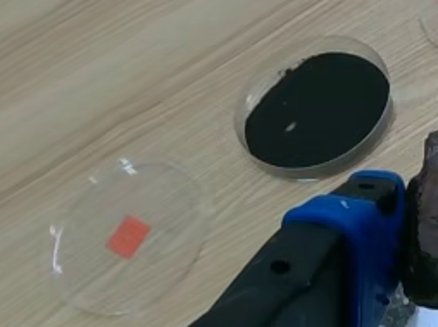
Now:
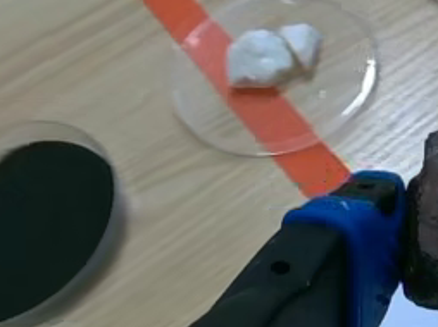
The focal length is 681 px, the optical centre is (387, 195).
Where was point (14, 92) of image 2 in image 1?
[305, 19]
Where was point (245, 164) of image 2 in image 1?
out of view
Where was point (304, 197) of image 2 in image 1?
out of view
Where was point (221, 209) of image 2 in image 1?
out of view
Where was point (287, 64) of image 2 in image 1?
out of view
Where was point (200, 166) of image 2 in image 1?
out of view
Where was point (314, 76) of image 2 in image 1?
out of view
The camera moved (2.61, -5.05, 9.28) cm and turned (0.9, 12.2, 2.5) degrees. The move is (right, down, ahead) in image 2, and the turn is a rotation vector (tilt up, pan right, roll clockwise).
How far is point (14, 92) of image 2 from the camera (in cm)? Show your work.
Match in image 1: (305, 19)
Lens distortion: small
With the camera's turn undone = (305, 19) rotated by (-0.9, -12.2, -2.5) degrees = (144, 29)
Shift in x = 144 - 14 = 130 px
Pixels from centre = 144 - 387 = -243 px
Depth = (focal length * move right - pixels from centre * move ahead) / shift = (681 * 2.61 - (-243) * 9.28) / 130 = (1777.41 - (-2255.04)) / 130 = 4032.45 / 130 = 31.0 cm
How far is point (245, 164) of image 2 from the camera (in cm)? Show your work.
Match in image 1: out of view, so can't triangulate
Depth by eye ≈ 27.3 cm
